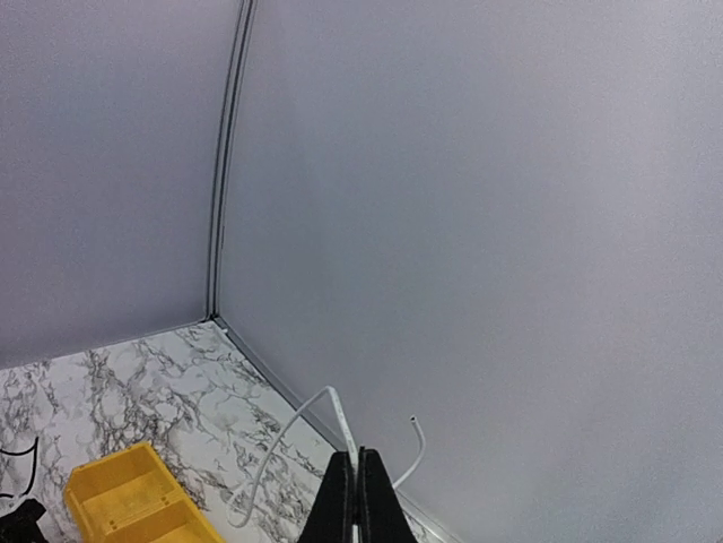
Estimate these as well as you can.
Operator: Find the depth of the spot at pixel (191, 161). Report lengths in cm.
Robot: 87.4cm
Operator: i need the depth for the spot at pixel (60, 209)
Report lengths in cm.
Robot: 68.3cm
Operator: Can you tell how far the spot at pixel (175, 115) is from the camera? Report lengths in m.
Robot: 0.795m
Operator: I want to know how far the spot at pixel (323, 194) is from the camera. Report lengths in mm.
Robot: 684mm
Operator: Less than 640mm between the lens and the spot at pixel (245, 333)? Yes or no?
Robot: no
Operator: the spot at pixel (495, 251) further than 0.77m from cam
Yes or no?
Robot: no
